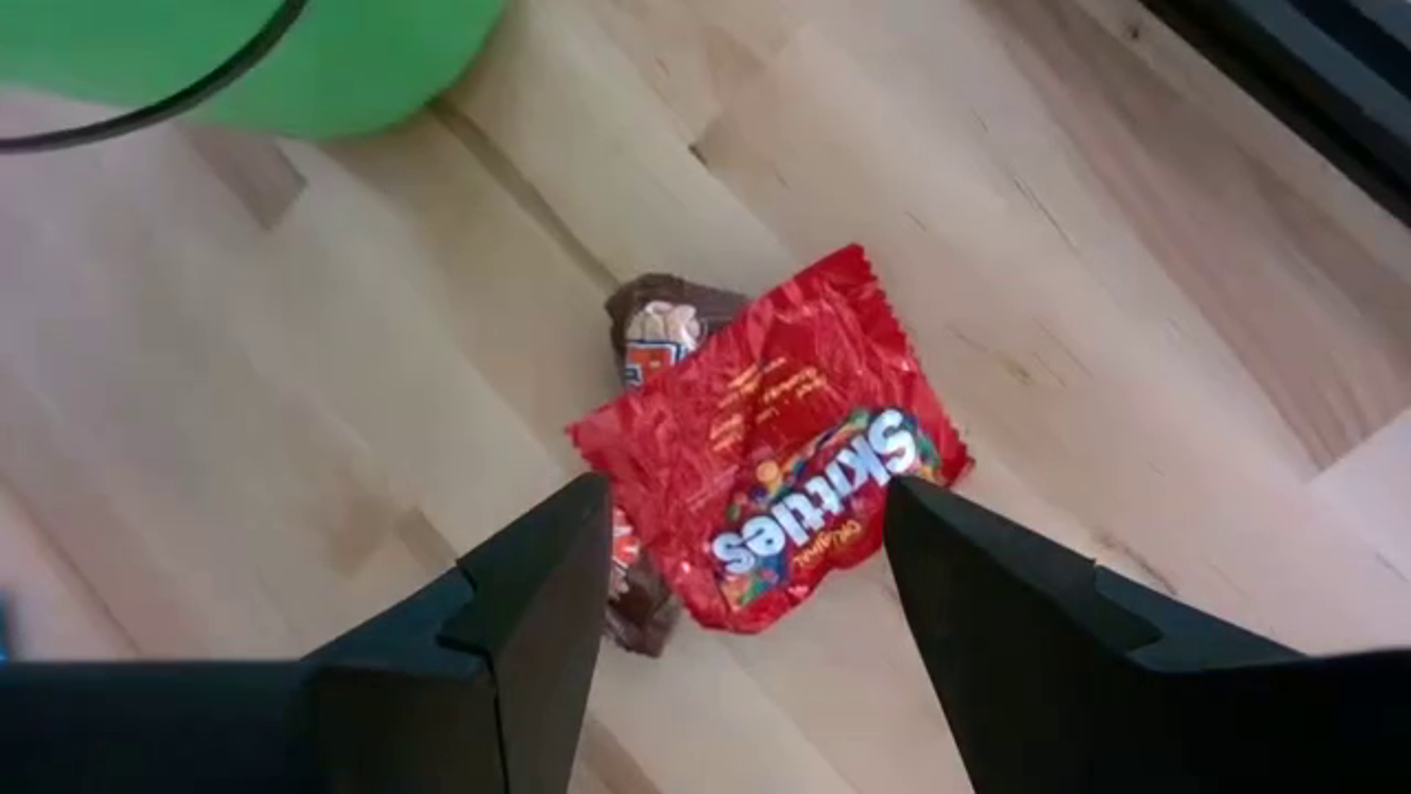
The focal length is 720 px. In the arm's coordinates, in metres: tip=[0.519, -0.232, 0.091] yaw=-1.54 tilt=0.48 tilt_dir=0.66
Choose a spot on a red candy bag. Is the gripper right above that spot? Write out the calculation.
Red candy bag: pixel (752, 451)
Going straight down, the gripper lands at: (829, 475)
Offset right in the image ≈ -0.018 m
Offset up in the image ≈ 0.006 m
Image right, in the arm's axes = (cos(yaw), sin(yaw)) = (cos(-1.54), sin(-1.54)) = (0.031, -1.000)
Image up, in the arm's axes = (-sin(yaw), cos(yaw)) = (1.000, 0.031)
Move = offset right * image right + offset up * image up = -0.018 * (0.031, -1.000) + 0.006 * (1.000, 0.031) = (0.005, 0.018) m
New position = tip + move = (0.519, -0.232) + (0.005, 0.018) = (0.524, -0.214) m
Length of the move = sqrt(0.005^2 + 0.018^2) = 0.019 m
Lined up (within 0.02 m)? 0.019 < 0.02, so yes
